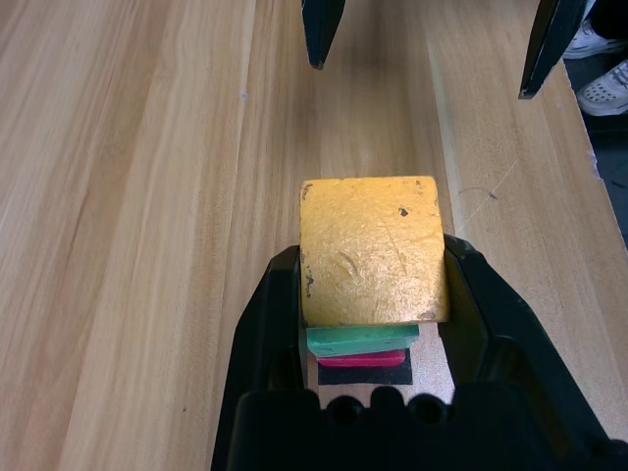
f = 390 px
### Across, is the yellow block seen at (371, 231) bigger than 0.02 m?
Yes

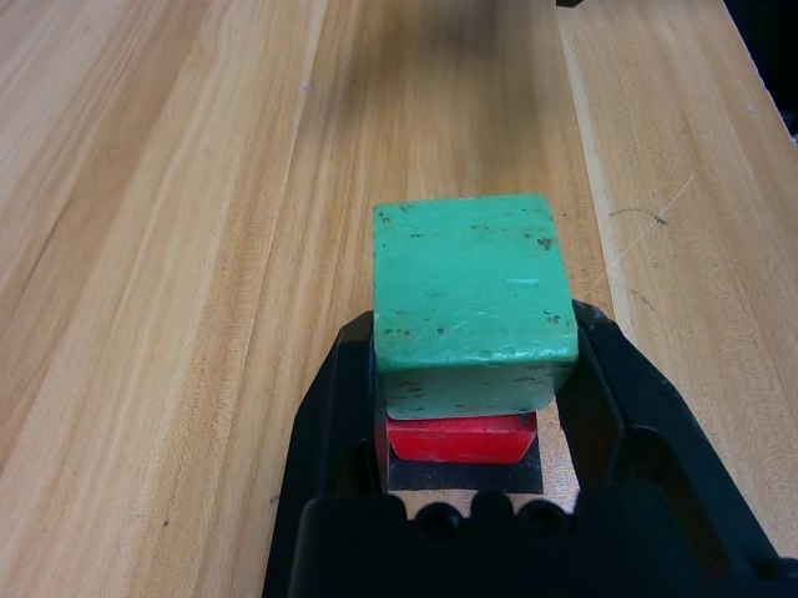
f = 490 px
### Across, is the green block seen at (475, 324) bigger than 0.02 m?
Yes

